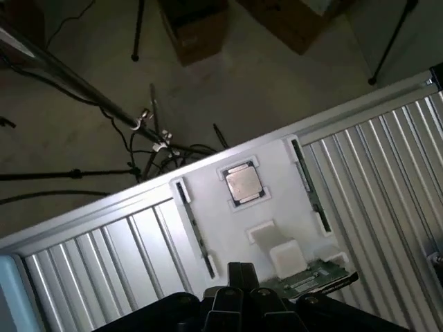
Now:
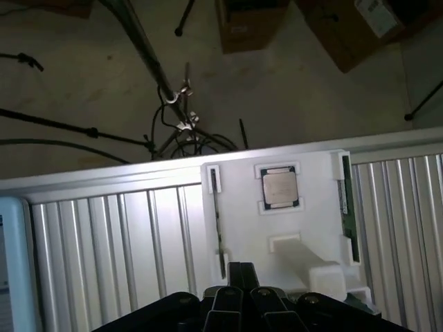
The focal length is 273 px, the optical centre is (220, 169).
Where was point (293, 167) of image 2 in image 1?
[250, 161]
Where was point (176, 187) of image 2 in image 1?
[152, 207]
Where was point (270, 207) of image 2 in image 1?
[240, 203]
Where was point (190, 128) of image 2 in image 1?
[165, 146]
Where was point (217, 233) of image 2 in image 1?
[196, 239]
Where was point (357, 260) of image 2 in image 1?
[329, 230]
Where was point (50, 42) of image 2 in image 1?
[15, 98]
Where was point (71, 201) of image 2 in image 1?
[60, 245]
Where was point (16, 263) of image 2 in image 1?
[21, 315]
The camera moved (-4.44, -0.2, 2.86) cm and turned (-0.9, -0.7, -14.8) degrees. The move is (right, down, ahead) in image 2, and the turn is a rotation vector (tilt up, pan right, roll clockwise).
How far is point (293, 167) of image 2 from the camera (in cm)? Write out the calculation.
Same point in image 1: (250, 161)
Lens distortion: small
Without the rotation = (250, 161) rotated by (0.9, 0.7, 14.8) degrees = (255, 165)
Parallax in x = 255 - 293 = -38 px
Pixels from centre = 255 - 220 = 35 px
Depth = (focal length * move right - pixels from centre * move ahead) / parallax = (273 * (-4.44) - 35 * 2.86) / (-38) = (-1212.12 - 100.1) / (-38) = -1312.22 / (-38) = 34.5 cm
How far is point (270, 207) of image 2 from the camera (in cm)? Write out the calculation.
Same point in image 1: (240, 203)
Lens distortion: small
Without the rotation = (240, 203) rotated by (0.9, 0.7, 14.8) degrees = (234, 203)
Parallax in x = 234 - 270 = -36 px
Pixels from centre = 234 - 220 = 14 px
Depth = (focal length * move right - pixels from centre * move ahead) / parallax = (273 * (-4.44) - 14 * 2.86) / (-36) = (-1212.12 - 40.04) / (-36) = -1252.16 / (-36) = 34.8 cm
